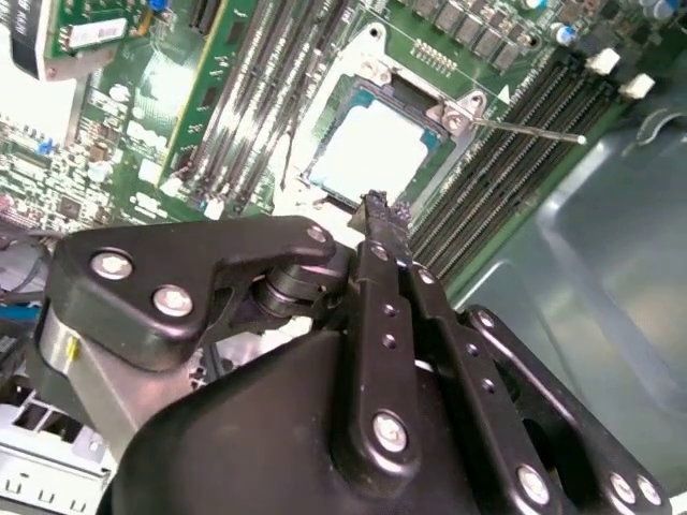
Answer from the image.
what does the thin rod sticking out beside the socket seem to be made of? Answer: metal
Is the separation between point <89, 188> and the camera under 14 in? Write 1 for yes and 0 for no. Answer: 1
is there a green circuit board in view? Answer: yes, there is
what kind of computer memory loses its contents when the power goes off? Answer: volatile memory, like ram
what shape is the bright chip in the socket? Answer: roughly square
